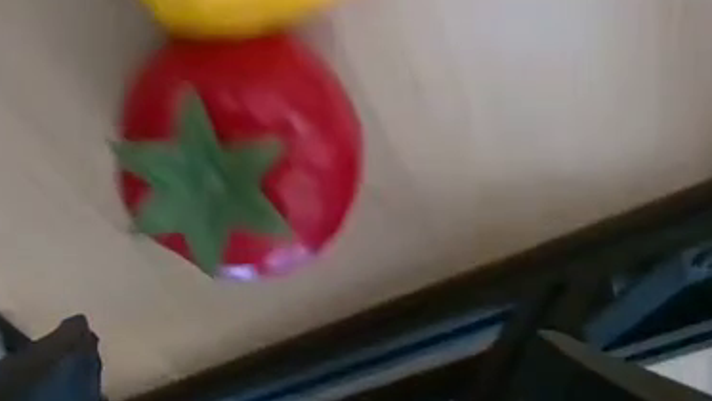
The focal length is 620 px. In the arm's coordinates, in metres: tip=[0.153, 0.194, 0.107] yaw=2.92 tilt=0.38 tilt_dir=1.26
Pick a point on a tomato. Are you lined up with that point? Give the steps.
Tomato: pixel (237, 147)
Spot straight below the gripper: (317, 163)
Offset right in the image ~ -0.020 m
Offset up in the image ~ 0.007 m
Image right, in the arm's axes = (cos(yaw), sin(yaw)) = (cos(2.92), sin(2.92)) = (-0.976, 0.220)
Image up, in the arm's axes = (-sin(yaw), cos(yaw)) = (-0.220, -0.976)
Move = offset right * image right + offset up * image up = -0.020 * (-0.976, 0.220) + 0.007 * (-0.220, -0.976) = (0.018, -0.011) m
New position = tip + move = (0.153, 0.194) + (0.018, -0.011) = (0.171, 0.183) m
Distance to move = sqrt(0.018**2 + (-0.011)**2) = 0.021 m
Lined up (within 0.02 m)? 0.021 >= 0.02, so no
